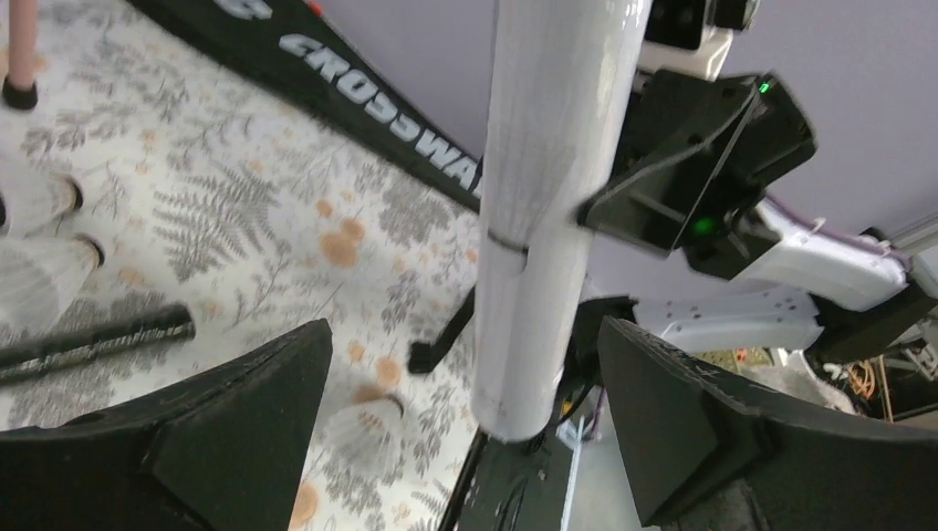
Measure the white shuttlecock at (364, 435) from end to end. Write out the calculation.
Real size ≈ 6.0 cm
Opposite edges: (364, 403), (364, 474)
Apparent size = 474 − 403 = 71 px
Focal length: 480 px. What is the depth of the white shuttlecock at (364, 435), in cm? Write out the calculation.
Distance = focal length × real size / apparent size = 480 × 6.0 / 71 = 40.6 cm
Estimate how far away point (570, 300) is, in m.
0.269
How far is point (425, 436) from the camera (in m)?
0.455
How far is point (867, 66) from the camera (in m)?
0.603
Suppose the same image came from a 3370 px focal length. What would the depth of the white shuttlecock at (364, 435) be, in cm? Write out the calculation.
Distance = focal length × real size / apparent size = 3370 × 6.0 / 71 = 284.8 cm
